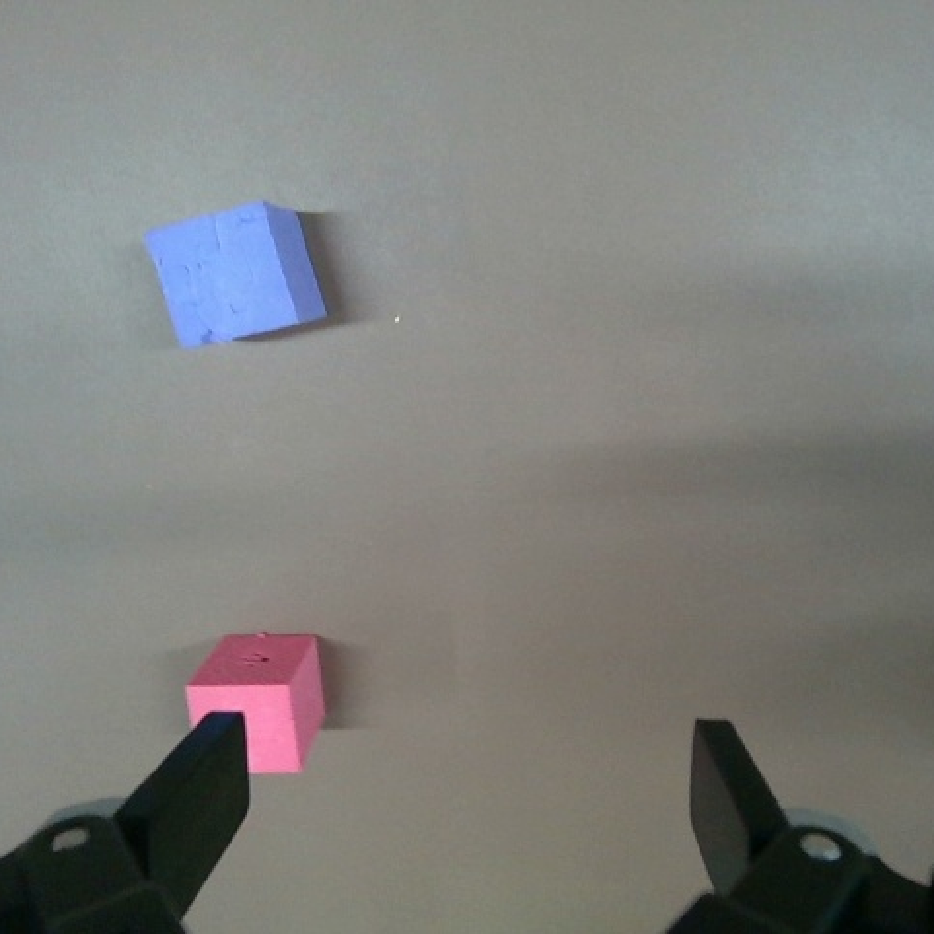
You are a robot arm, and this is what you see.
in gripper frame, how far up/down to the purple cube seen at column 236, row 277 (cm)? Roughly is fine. 14 up
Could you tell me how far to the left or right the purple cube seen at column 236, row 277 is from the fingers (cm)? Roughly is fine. 13 left
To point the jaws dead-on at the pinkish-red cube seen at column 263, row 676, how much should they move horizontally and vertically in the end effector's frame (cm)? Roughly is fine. 14 left, then 8 down
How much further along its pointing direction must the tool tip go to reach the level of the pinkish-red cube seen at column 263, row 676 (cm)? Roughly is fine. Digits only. 27
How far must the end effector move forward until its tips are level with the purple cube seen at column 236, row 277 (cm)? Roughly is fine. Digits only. 22
